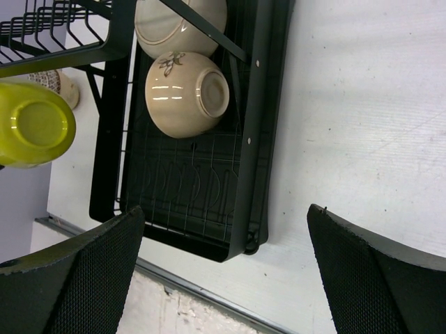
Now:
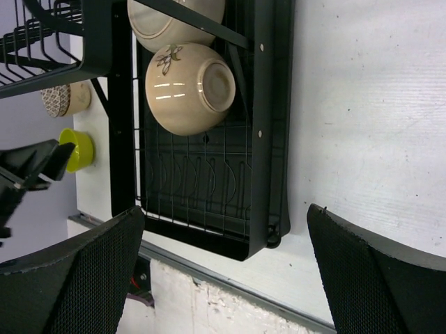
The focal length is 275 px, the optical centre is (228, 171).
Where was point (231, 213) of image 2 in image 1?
[212, 219]
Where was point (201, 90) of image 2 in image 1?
[198, 95]
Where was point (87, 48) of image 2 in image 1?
[112, 30]
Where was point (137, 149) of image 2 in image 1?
[123, 150]
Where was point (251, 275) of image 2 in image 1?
[224, 284]
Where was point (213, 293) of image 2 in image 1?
[184, 303]
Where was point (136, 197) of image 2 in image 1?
[115, 199]
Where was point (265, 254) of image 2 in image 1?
[241, 262]
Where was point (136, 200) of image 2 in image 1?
[116, 201]
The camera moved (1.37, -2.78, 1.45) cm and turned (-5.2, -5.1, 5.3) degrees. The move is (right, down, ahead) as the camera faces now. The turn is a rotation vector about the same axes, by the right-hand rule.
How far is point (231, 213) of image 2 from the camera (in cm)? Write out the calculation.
Same point in image 1: (212, 219)
Lens distortion: small
With the camera's turn undone = (212, 219) rotated by (5.2, 5.1, -5.3) degrees = (240, 194)
Shift in y = 194 - 213 = -19 px
Pixels from centre = 194 - 171 = 23 px
Depth = (focal length · move down - pixels from centre · move ahead) / shift = (275 · (-2.78) - 23 · 1.45) / (-19) = (-764.5 - 33.35) / (-19) = -797.85 / (-19) = 42.0 cm
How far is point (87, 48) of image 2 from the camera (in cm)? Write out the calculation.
Same point in image 1: (112, 30)
Lens distortion: small
With the camera's turn undone = (112, 30) rotated by (5.2, 5.1, -5.3) degrees = (121, 13)
Shift in y = 13 - 48 = -35 px
Pixels from centre = 13 - 171 = -158 px
Depth = (focal length · move down - pixels from centre · move ahead) / shift = (275 · (-2.78) - (-158) · 1.45) / (-35) = (-764.5 - (-229.1)) / (-35) = -535.4 / (-35) = 15.3 cm
